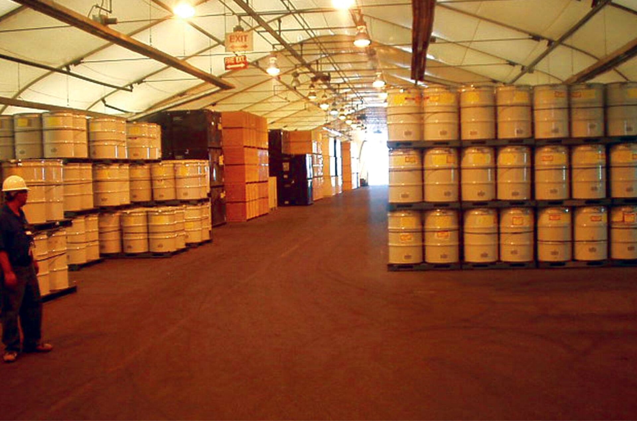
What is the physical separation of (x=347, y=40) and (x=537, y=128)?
16.3 metres

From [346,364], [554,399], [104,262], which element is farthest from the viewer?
[104,262]

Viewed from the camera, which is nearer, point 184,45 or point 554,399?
point 554,399

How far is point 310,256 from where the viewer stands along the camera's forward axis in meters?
12.8

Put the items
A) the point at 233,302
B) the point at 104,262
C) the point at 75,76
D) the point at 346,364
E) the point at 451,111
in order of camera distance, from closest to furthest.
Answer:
1. the point at 346,364
2. the point at 233,302
3. the point at 451,111
4. the point at 104,262
5. the point at 75,76

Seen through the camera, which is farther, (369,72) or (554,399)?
(369,72)

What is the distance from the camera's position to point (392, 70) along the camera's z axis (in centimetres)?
3077

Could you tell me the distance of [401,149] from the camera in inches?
414

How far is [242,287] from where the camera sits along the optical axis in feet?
32.1

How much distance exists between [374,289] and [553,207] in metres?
3.32

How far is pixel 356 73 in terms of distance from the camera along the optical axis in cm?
3206

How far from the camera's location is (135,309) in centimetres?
848

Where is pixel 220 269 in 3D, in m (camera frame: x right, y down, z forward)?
(-1.74, 1.05, 11.54)

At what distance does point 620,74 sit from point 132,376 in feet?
53.8

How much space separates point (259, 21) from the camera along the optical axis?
17.0 metres

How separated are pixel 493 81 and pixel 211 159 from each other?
1360 cm

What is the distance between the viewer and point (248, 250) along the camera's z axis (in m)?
14.0

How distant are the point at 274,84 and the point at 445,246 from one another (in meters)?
24.5

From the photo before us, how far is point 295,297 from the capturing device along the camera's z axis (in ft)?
29.2

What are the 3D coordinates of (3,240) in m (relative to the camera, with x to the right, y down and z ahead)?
(-3.04, 0.29, 6.26)

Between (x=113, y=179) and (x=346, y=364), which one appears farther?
(x=113, y=179)

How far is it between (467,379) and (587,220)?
5.93m

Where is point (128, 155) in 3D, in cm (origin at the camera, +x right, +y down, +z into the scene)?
(-413, -120, 1410)
